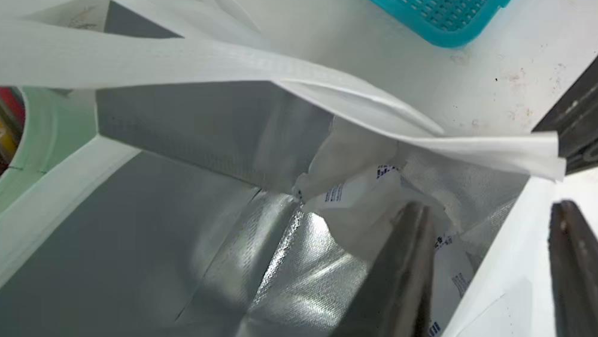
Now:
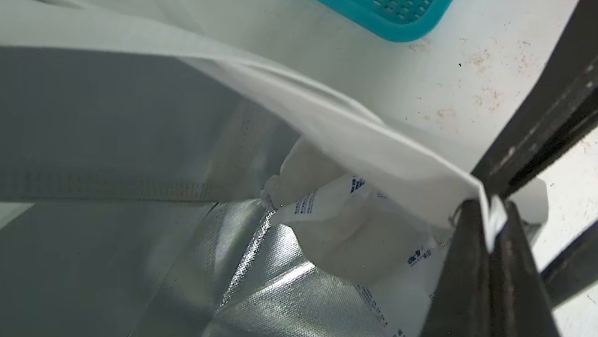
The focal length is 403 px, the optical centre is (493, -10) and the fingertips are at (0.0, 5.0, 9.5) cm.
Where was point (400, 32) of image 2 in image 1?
[445, 38]
